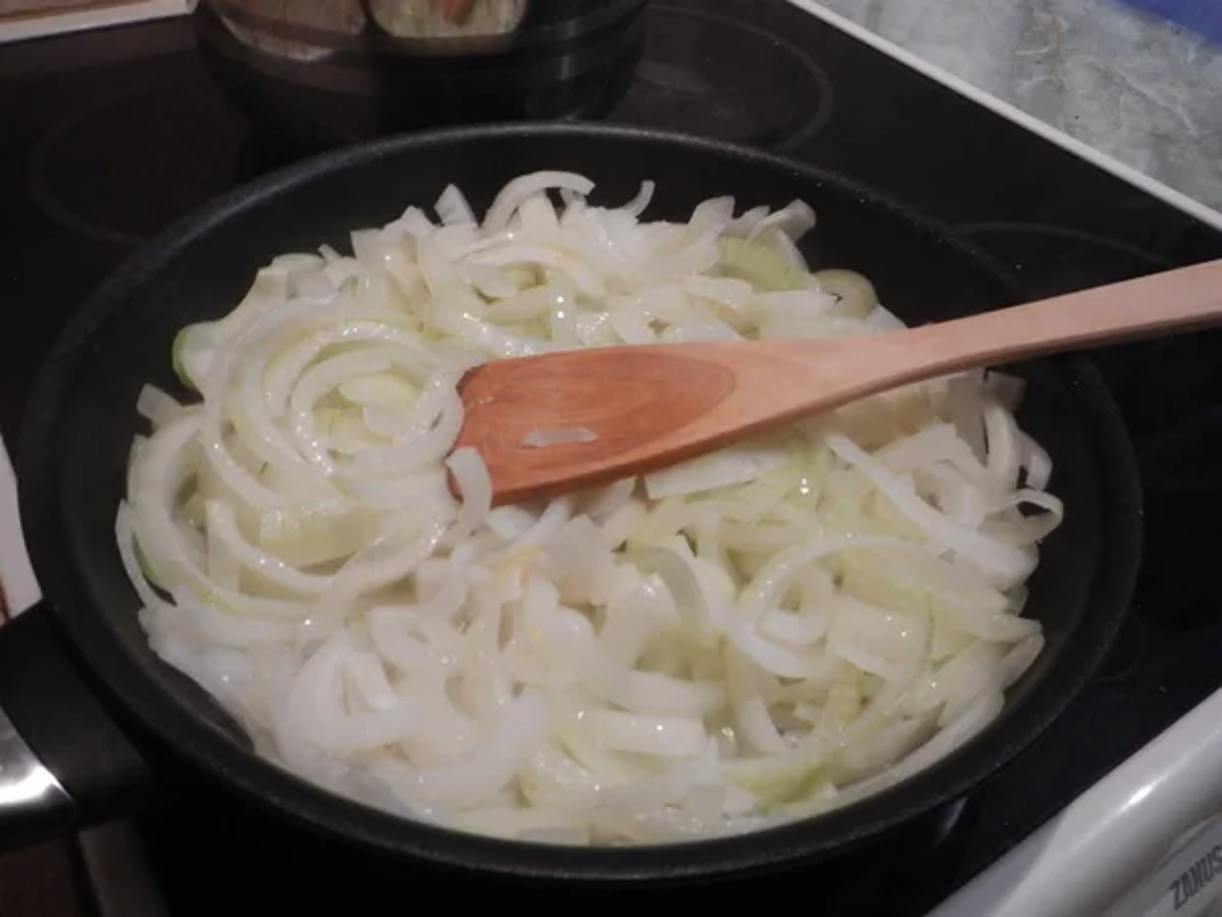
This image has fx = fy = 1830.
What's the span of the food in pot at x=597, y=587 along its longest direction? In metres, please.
Around 0.237 metres.
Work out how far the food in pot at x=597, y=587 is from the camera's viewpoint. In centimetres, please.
Around 47.5 centimetres.
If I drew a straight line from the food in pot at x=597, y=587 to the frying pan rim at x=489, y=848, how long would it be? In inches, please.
Around 4.3 inches.
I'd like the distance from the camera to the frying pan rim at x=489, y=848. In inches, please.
Around 14.9 inches.
